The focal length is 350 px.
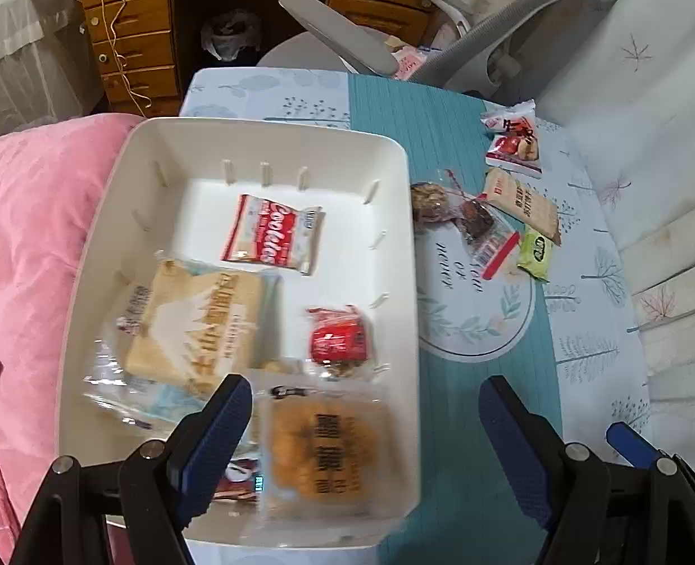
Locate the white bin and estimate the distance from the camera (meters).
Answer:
[407, 302], 0.244 meters

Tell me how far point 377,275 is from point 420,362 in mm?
91

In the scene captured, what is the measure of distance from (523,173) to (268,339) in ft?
1.360

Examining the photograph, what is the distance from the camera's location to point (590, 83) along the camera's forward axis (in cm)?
42.0

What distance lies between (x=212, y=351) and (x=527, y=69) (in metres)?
0.745

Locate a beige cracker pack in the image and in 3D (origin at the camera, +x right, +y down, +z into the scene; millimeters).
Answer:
[194, 325], at (-114, 31, 240)

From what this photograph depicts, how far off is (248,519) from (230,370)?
0.111 metres

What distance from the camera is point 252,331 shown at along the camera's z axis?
255 millimetres

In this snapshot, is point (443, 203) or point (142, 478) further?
point (443, 203)

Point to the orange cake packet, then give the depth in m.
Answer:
[324,452], 0.198 m

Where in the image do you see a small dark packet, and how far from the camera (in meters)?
(241, 476), 0.230 meters

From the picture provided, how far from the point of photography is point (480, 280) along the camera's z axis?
36.0cm

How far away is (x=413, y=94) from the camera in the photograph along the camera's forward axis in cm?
45.1

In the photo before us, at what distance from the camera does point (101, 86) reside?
985mm

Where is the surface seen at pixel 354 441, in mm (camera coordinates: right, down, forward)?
(4, 104, 211)

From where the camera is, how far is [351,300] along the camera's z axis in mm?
319

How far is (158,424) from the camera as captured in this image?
0.212 m

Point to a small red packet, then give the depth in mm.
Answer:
[337,338], 271 mm

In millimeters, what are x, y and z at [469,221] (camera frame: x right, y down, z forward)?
(133, -67, 362)

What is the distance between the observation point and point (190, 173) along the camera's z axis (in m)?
0.321

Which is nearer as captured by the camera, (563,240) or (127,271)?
(127,271)
